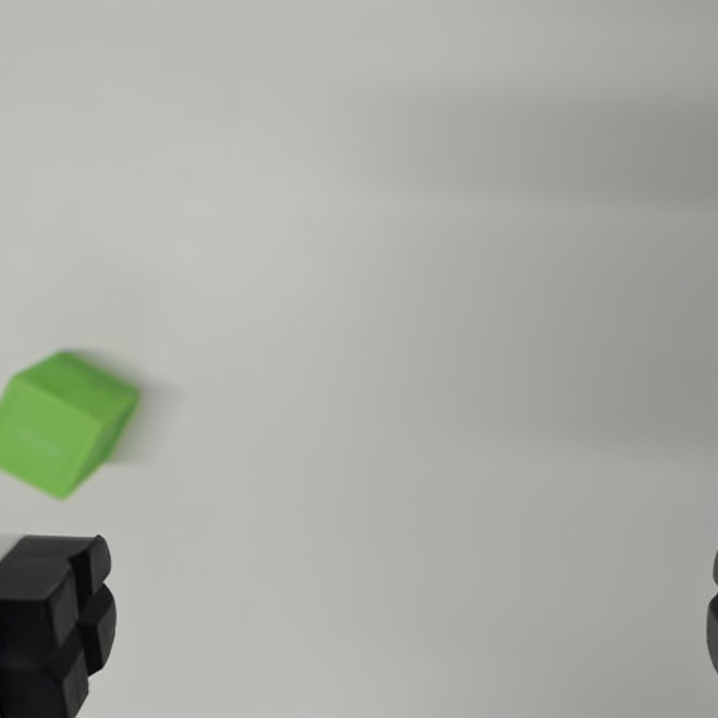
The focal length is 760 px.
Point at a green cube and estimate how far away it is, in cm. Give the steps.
Position in the image: (57, 422)
Opposite edges: (27, 482), (90, 361)
Apparent size = √((90 - 27)² + (482 - 361)²) = 136 px
Physical size ≈ 7.8 cm
Depth = focal length × physical size / apparent size = 760 × 7.8 / 136 = 43.6 cm
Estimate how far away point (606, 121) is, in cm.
41.2
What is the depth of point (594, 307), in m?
0.439
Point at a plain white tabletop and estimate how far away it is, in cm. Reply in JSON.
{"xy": [431, 299], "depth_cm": 44.2}
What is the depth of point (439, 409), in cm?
45.9
